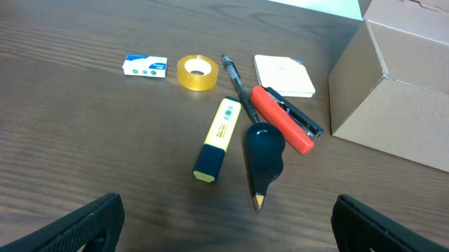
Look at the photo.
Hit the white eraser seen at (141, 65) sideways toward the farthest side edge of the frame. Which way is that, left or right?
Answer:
right
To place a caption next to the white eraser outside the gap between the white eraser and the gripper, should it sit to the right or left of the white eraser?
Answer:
left
